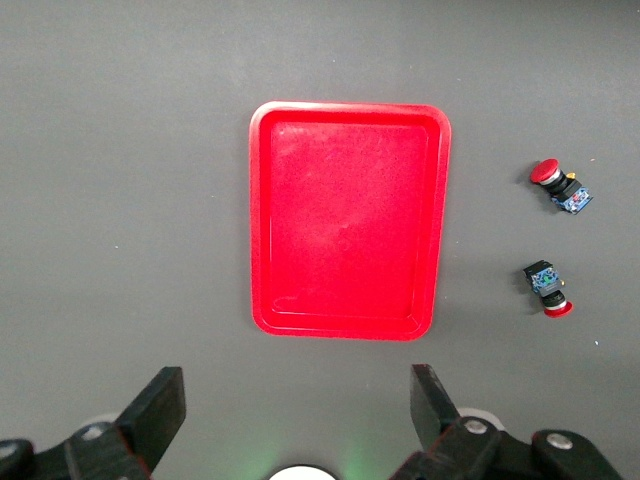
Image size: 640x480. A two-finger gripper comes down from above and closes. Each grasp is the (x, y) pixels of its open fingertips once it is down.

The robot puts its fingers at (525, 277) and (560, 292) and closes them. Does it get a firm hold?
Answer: No

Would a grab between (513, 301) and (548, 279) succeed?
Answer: No

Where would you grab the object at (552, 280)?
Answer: [[525, 296], [563, 276]]

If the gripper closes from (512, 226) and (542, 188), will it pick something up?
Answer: No

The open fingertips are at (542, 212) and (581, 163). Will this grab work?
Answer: Yes

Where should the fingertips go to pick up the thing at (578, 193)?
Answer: [[542, 202], [576, 166]]

